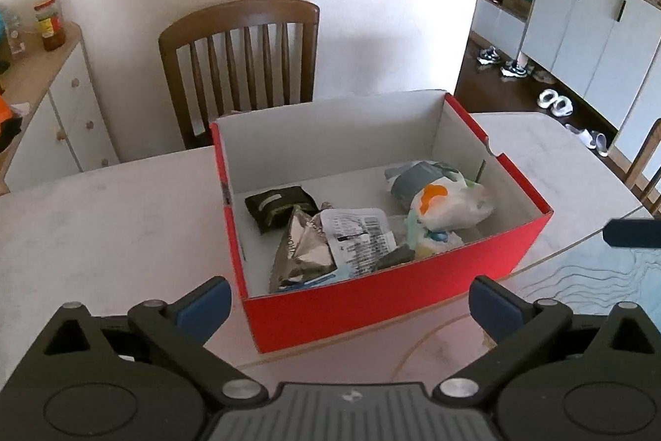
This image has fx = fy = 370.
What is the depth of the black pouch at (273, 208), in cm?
40.5
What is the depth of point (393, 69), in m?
1.257
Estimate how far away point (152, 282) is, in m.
0.336
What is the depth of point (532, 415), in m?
0.046
